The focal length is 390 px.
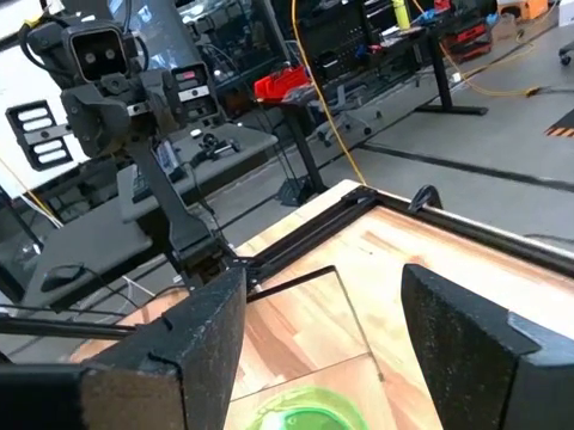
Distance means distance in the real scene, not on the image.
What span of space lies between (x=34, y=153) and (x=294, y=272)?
50.8cm

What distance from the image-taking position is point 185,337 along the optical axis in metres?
0.065

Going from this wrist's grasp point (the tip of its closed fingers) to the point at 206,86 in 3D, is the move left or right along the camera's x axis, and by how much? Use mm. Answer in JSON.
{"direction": "left", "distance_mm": 96}

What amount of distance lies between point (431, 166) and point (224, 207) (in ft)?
5.957

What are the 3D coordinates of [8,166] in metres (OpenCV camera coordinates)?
(-2.103, -0.365, 2.916)

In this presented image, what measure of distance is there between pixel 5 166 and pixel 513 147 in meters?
3.680

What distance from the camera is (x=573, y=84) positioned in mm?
3065

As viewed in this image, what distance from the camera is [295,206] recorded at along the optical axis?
9.989 feet

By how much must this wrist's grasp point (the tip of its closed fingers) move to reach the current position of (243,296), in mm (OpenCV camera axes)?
(-22, 2, -12)

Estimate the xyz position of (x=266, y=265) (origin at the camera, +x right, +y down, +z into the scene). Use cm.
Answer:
(-4.2, 10.3, 78.9)

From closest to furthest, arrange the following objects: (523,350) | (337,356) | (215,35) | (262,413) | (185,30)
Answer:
(523,350), (262,413), (337,356), (185,30), (215,35)

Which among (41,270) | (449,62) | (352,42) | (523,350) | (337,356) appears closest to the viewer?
(523,350)

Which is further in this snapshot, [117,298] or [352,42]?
[352,42]

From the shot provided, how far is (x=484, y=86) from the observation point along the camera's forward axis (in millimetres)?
3727

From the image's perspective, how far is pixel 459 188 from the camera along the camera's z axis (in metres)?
2.451

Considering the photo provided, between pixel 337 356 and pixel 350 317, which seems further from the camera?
pixel 350 317

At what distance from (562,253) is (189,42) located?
0.885m

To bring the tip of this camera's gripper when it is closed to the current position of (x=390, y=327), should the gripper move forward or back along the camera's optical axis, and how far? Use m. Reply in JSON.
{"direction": "forward", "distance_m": 0.440}

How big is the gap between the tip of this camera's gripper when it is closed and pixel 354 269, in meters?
0.597

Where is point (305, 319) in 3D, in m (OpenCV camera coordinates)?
(0.030, 0.171, 0.633)

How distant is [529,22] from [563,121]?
2.907 metres

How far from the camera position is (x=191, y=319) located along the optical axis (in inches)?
2.83

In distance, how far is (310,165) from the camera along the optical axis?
307.1cm

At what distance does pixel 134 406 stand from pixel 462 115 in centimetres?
378.5

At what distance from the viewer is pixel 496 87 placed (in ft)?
11.839

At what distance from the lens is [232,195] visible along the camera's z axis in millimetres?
3753

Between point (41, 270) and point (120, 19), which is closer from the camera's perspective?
point (41, 270)
